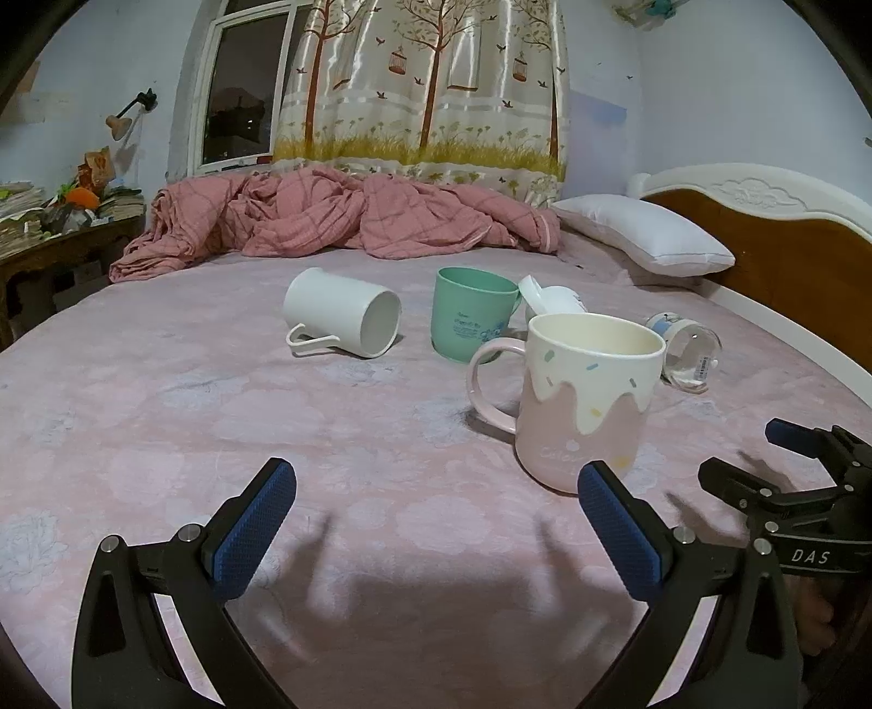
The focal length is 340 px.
How wide does the white mug measure? No need to be exact. 8cm
